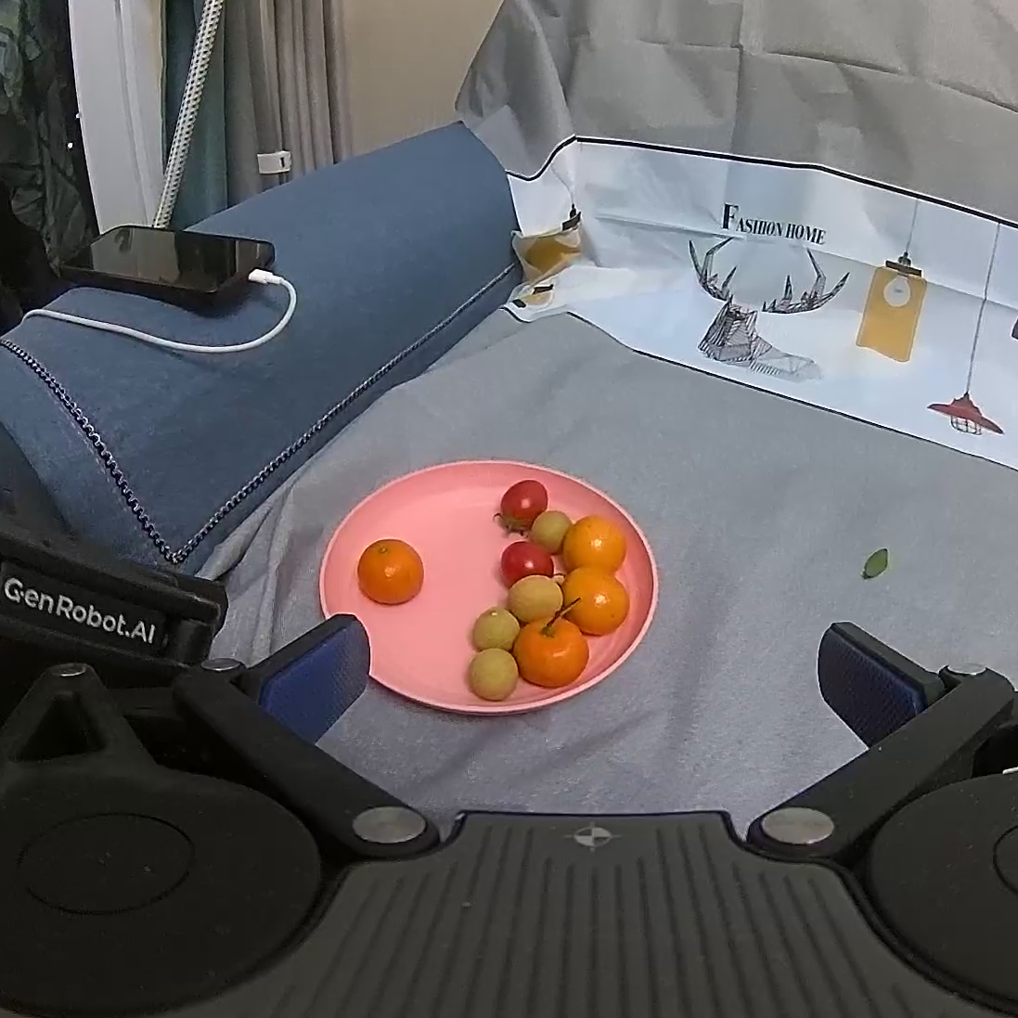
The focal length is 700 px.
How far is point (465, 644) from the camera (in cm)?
37.9
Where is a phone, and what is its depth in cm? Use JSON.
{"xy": [165, 264], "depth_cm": 38.2}
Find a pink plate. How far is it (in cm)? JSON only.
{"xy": [444, 507], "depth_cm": 45.9}
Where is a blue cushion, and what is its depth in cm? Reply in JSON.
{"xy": [155, 448], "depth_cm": 33.5}
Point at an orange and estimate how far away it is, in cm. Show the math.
Location: (393, 574)
Edge pixels: (390, 539), (390, 604)
Size in pixels = 604 - 539 = 65 px
Physical size: about 3.8 cm
Distance from the camera = focal length * physical size / size in pixels = 700 * 3.8 / 65 = 40.9 cm
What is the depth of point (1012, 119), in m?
0.577
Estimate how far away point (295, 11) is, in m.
0.825
